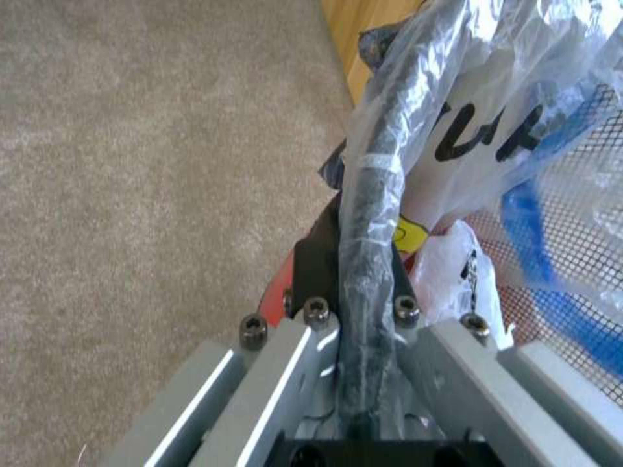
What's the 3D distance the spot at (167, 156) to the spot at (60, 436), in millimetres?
~306 mm

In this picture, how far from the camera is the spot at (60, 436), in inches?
~13.7 in

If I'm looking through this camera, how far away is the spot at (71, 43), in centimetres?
~51.7 cm

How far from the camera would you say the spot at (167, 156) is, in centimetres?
~50.3 cm

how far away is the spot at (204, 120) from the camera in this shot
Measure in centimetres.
~54.9 cm

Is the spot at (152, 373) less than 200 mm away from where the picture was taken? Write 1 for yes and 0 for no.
0

